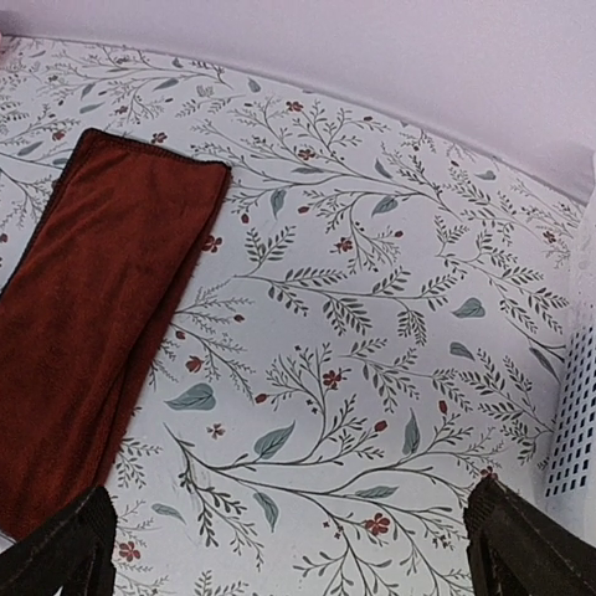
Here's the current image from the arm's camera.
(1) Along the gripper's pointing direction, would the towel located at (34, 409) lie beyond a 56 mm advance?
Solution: yes
